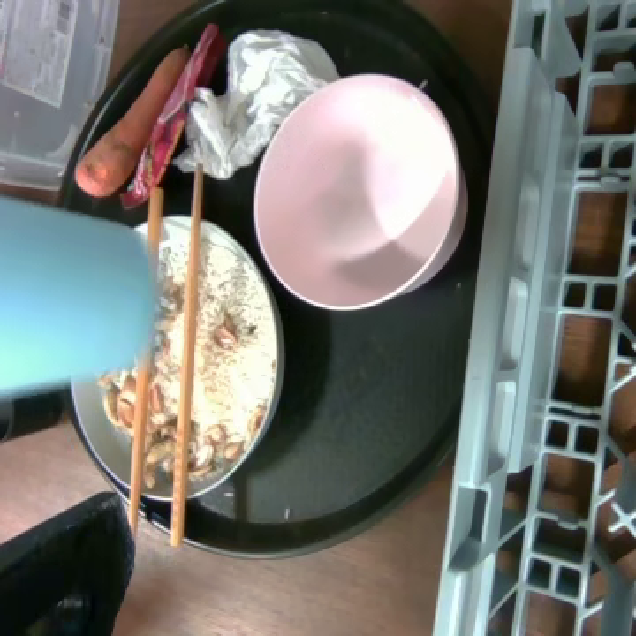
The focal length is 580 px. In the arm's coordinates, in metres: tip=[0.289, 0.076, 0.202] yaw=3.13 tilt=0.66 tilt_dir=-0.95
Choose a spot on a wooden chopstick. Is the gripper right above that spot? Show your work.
Wooden chopstick: at (158, 191)
Going straight down, the gripper lands at: (569, 424)
Error right in the picture ≈ -0.259 m
Error up in the picture ≈ 0.142 m
Picture right, in the arm's axes = (cos(yaw), sin(yaw)) = (cos(3.13), sin(3.13)) = (-1.000, 0.012)
Picture up, in the arm's axes = (-sin(yaw), cos(yaw)) = (-0.012, -1.000)
Move = error right * picture right + error up * picture up = -0.259 * (-1.000, 0.012) + 0.142 * (-0.012, -1.000) = (0.257, -0.145) m
New position = tip + move = (0.289, 0.076) + (0.257, -0.145) = (0.546, -0.069) m
Length of the move = sqrt(0.257^2 + (-0.145)^2) = 0.295 m
Lined up (within 0.02 m)? 0.295 >= 0.02, so no
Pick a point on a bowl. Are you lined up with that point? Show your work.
Bowl: at (361, 184)
Going straight down, the gripper lands at: (569, 424)
Error right in the picture ≈ -0.118 m
Error up in the picture ≈ 0.134 m
Picture right, in the arm's axes = (cos(yaw), sin(yaw)) = (cos(3.13), sin(3.13)) = (-1.000, 0.012)
Picture up, in the arm's axes = (-sin(yaw), cos(yaw)) = (-0.012, -1.000)
Move = error right * picture right + error up * picture up = -0.118 * (-1.000, 0.012) + 0.134 * (-0.012, -1.000) = (0.116, -0.135) m
New position = tip + move = (0.289, 0.076) + (0.116, -0.135) = (0.405, -0.059) m
Length of the move = sqrt(0.116^2 + (-0.135)^2) = 0.178 m
Lined up (within 0.02 m)? 0.178 >= 0.02, so no
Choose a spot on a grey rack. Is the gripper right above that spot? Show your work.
Grey rack: at (557, 161)
Going straight down, the gripper lands at: (569, 424)
Error right in the picture ≈ 0.003 m
Error up in the picture ≈ 0.114 m
Picture right, in the arm's axes = (cos(yaw), sin(yaw)) = (cos(3.13), sin(3.13)) = (-1.000, 0.012)
Picture up, in the arm's axes = (-sin(yaw), cos(yaw)) = (-0.012, -1.000)
Move = error right * picture right + error up * picture up = 0.003 * (-1.000, 0.012) + 0.114 * (-0.012, -1.000) = (-0.004, -0.114) m
New position = tip + move = (0.289, 0.076) + (-0.004, -0.114) = (0.285, -0.038) m
Length of the move = sqrt((-0.004)^2 + (-0.114)^2) = 0.114 m
Lined up (within 0.02 m)? 0.114 >= 0.02, so no
